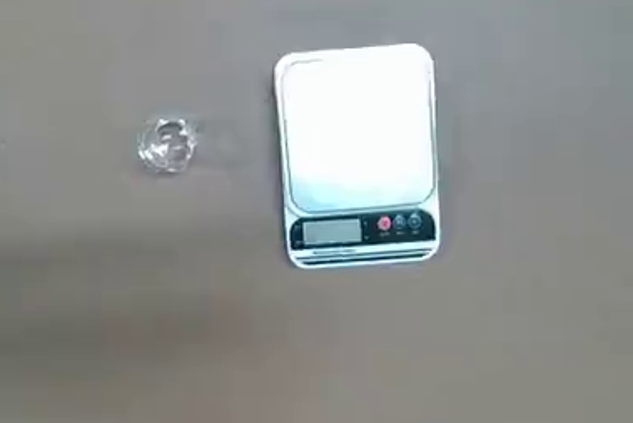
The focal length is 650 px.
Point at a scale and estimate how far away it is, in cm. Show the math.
Position in the image: (356, 107)
Edges: (352, 48), (367, 263)
Size in the image = √((367 − 352)² + (263 − 48)²) = 216 px
Actual size ≈ 20.2 cm
Depth = focal length × actual size / size in the image = 650 × 20.2 / 216 = 60.8 cm
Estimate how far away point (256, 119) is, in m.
0.627
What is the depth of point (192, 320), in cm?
65.0
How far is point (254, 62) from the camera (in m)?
0.620
